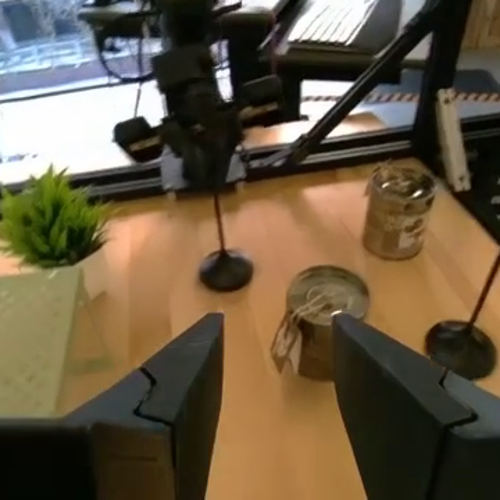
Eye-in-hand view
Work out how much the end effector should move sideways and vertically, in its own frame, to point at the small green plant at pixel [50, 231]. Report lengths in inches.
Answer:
Left: 7.9 inches and down: 3.1 inches
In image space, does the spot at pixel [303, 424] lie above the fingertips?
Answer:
No
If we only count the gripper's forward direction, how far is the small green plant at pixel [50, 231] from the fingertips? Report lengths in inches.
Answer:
Roughly 13.7 inches
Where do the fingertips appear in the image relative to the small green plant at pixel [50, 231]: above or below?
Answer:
Below
